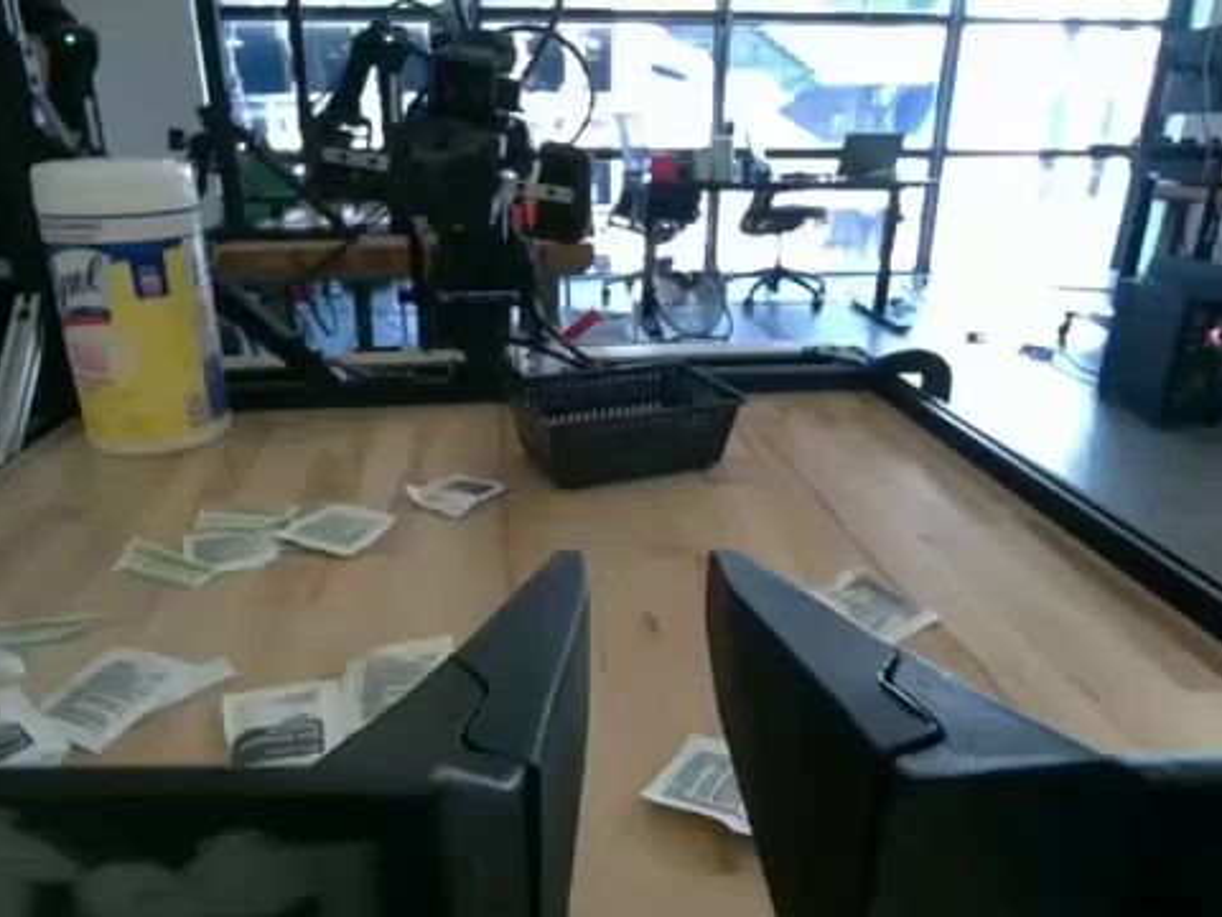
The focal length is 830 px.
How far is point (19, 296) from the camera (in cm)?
65.7
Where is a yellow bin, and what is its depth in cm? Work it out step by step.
Pixel: (118, 205)
Opposite edges: (109, 158), (158, 452)
Size in pixels = sqrt((158 - 109)**2 + (452 - 158)**2) = 298 px
Real size ~ 21.2 cm
Distance = focal length * real size / size in pixels = 830 * 21.2 / 298 = 59.0 cm
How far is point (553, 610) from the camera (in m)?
0.09
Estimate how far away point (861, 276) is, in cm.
437.4
